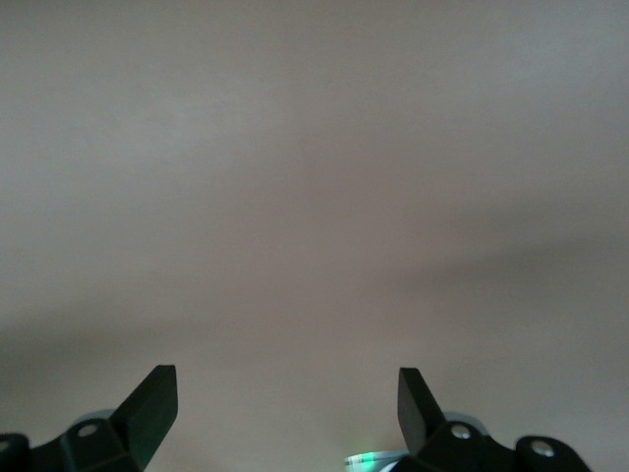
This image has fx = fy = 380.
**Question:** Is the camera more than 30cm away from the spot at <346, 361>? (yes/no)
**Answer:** Yes.

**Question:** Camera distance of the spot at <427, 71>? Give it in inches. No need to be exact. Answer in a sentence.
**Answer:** The spot at <427, 71> lies at roughly 21in from the camera.

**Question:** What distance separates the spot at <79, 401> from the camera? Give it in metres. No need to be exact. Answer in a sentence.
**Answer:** The distance between the lens and the spot at <79, 401> is 0.67m.

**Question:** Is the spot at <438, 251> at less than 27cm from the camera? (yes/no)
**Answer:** No.

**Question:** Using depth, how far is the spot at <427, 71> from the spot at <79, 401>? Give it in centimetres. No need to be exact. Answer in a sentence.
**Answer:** The straight-line distance between the spot at <427, 71> and the spot at <79, 401> is 79cm.

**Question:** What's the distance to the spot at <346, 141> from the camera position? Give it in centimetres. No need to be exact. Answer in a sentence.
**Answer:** The depth of the spot at <346, 141> is 55cm.

